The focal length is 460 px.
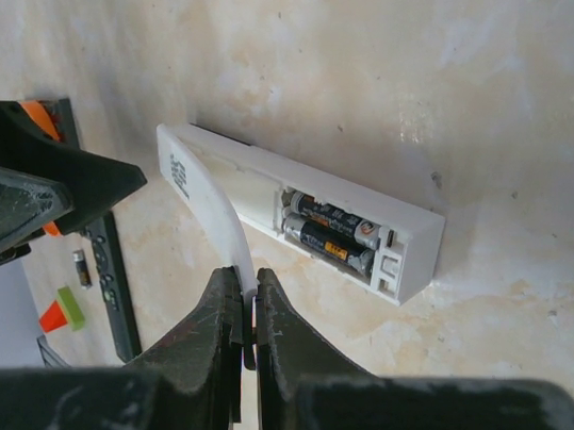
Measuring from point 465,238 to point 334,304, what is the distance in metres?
0.077

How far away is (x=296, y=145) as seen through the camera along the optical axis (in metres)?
0.206

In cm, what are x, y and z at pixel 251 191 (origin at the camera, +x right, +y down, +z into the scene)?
(-1.6, -1.0, 20.2)

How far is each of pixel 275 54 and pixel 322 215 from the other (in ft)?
0.246

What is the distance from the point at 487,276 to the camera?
0.524ft

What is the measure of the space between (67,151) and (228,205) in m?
0.179

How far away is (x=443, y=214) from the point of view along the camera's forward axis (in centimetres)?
16.4

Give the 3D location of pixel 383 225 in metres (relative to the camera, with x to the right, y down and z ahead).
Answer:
(0.033, 0.003, 0.159)

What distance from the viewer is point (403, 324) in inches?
7.55

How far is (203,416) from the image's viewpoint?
0.145 feet

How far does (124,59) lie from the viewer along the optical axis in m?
0.294

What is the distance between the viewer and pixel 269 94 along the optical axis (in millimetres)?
208

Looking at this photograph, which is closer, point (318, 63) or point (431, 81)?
point (431, 81)

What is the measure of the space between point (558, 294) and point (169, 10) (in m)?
0.221

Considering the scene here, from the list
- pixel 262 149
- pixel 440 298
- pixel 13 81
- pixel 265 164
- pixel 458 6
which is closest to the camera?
pixel 458 6

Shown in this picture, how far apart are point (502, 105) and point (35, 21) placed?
398 millimetres

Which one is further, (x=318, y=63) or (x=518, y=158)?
(x=318, y=63)

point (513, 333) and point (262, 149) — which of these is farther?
point (262, 149)

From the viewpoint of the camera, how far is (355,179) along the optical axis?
0.616 feet

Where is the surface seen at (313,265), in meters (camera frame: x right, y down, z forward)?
(0.012, 0.024, 0.220)

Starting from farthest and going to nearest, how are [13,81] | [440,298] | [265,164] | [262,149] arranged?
[13,81] > [262,149] > [265,164] > [440,298]

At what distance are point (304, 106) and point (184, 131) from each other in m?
0.080

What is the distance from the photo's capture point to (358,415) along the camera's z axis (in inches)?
1.25
